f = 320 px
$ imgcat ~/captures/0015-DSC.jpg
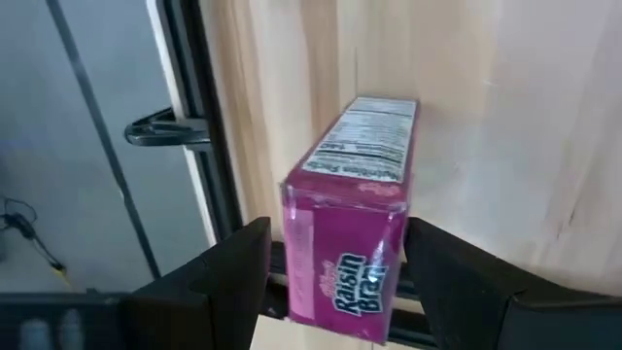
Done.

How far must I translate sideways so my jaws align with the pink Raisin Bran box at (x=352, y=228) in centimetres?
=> right: 0.1
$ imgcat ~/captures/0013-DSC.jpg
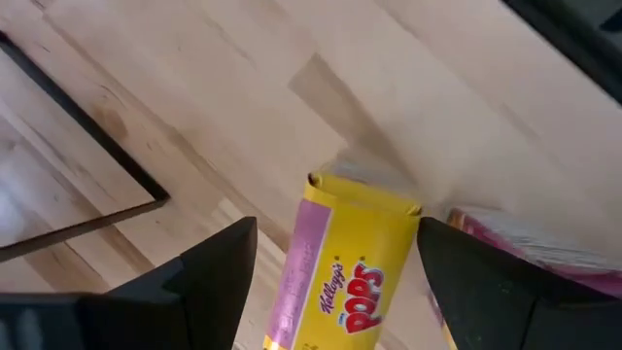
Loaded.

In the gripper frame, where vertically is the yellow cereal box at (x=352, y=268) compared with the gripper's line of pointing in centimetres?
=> down: 1.2
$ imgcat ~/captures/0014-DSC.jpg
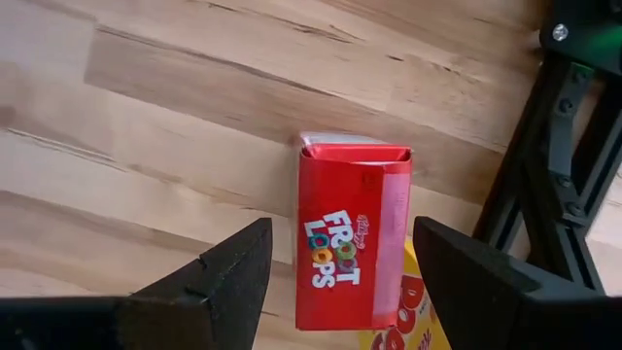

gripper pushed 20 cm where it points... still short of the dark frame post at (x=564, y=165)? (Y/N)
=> N.
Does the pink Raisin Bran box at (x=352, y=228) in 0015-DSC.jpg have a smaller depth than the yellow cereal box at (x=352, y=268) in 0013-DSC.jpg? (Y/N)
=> Y.
